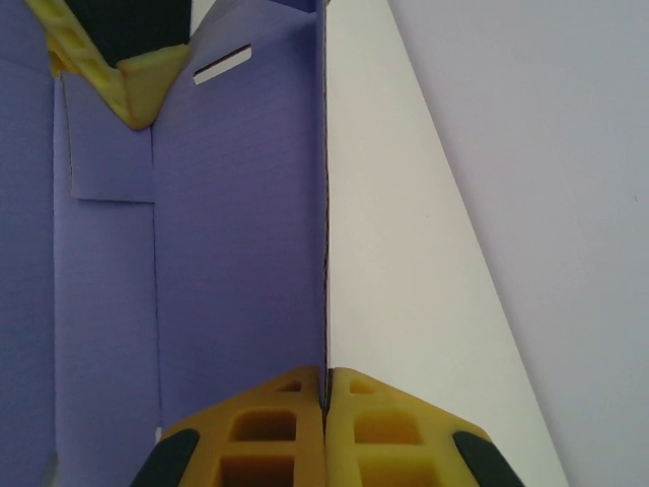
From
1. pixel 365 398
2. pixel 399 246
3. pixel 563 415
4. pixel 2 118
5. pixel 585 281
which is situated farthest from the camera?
pixel 563 415

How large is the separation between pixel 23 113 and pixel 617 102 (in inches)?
19.06

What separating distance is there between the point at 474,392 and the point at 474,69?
0.374 meters

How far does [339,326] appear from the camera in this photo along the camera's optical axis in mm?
298

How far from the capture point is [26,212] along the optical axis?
127 mm

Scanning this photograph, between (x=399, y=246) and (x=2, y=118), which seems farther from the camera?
(x=399, y=246)

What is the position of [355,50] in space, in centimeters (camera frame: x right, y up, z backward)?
(3.1, 21.0, -43.1)

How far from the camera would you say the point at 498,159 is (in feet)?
1.596

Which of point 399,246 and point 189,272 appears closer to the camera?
point 189,272

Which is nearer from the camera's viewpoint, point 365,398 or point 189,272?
point 365,398

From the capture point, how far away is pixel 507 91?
0.459 m

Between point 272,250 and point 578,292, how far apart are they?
463mm

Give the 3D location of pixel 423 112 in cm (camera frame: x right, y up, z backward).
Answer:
(12.5, 17.0, -51.3)

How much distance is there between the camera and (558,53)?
41.7 cm

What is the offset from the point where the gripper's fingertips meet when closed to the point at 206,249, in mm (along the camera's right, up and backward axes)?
(-43, 33, -43)

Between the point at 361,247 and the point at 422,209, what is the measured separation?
0.423 ft

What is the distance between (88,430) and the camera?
134 mm

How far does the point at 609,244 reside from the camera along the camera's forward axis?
431 millimetres

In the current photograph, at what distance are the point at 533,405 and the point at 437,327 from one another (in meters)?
0.232

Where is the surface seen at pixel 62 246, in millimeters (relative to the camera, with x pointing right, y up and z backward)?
(-89, -1, -132)

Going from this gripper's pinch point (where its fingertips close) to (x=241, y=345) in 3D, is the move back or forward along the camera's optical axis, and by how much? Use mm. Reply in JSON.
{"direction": "forward", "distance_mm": 37}

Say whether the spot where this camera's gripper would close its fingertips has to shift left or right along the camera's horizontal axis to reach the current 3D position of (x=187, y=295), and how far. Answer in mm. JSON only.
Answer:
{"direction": "left", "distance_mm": 50}

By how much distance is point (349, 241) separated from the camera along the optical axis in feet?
1.095

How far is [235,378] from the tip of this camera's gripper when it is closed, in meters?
0.049

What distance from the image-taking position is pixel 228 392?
131 mm

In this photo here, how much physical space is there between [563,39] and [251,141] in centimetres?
43.0

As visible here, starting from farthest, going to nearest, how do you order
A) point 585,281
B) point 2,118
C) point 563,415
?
point 563,415 → point 585,281 → point 2,118
